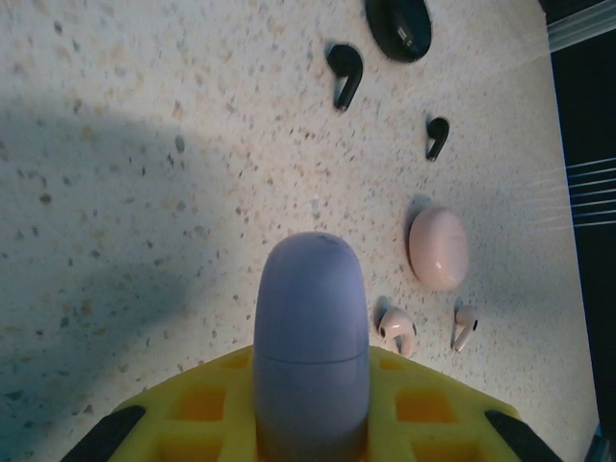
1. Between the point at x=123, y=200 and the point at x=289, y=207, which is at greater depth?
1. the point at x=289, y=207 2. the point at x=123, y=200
1
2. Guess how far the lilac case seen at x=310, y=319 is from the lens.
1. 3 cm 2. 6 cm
2
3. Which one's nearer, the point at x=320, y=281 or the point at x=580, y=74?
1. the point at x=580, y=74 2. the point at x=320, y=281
2
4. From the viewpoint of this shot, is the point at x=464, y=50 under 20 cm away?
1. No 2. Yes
1
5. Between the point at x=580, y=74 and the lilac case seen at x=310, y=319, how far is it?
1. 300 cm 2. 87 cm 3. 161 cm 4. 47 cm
2
